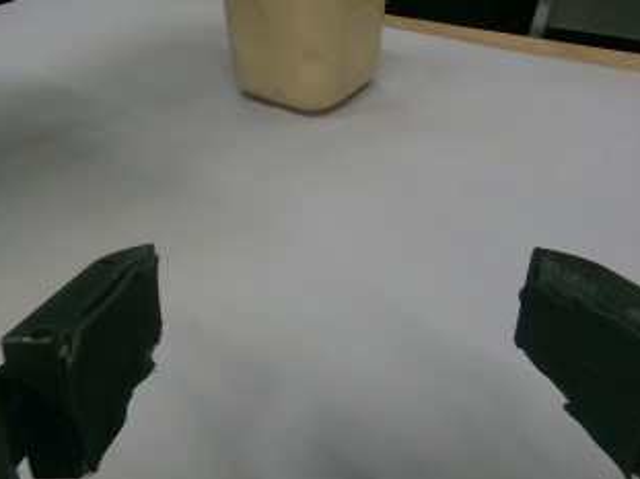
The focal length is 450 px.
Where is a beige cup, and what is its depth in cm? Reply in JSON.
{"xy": [305, 50], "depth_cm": 25.8}
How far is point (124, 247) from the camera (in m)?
0.210
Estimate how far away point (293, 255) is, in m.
0.201
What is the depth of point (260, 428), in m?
0.145
